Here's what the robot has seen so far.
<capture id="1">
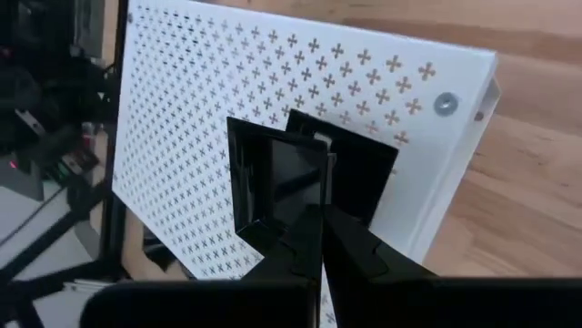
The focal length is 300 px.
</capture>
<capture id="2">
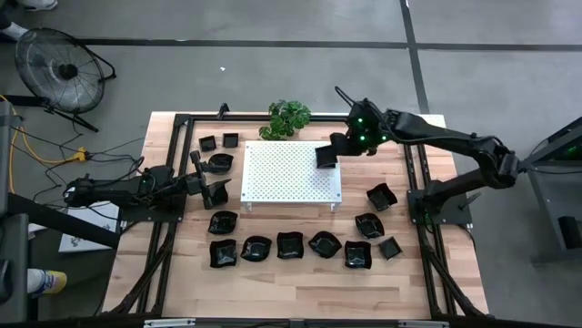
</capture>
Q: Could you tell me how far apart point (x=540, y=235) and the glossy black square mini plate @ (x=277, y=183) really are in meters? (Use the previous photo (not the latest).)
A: 0.206
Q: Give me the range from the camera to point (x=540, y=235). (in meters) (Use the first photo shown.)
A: 0.216
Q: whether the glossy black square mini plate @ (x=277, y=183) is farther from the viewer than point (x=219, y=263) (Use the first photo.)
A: No
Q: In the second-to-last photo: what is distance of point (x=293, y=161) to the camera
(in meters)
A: 0.144
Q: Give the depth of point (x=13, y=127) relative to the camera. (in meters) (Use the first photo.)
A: 0.354
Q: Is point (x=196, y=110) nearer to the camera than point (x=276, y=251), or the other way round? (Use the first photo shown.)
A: point (x=276, y=251)
